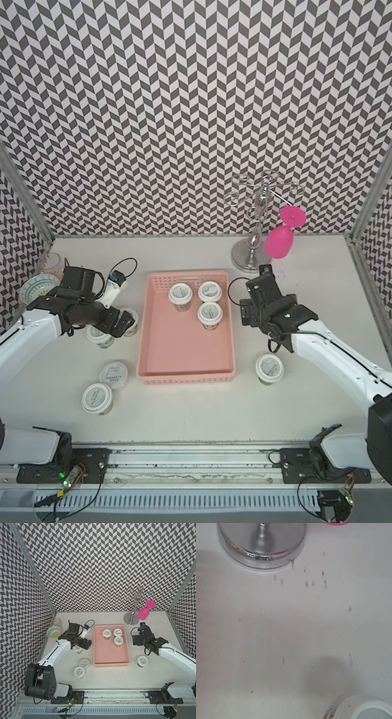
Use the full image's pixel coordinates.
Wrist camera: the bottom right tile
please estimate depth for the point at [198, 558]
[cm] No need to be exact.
28
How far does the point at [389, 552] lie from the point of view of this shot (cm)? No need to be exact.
40
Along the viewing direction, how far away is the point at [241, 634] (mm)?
253
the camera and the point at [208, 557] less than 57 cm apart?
yes
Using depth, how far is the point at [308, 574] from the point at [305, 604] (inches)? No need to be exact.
2
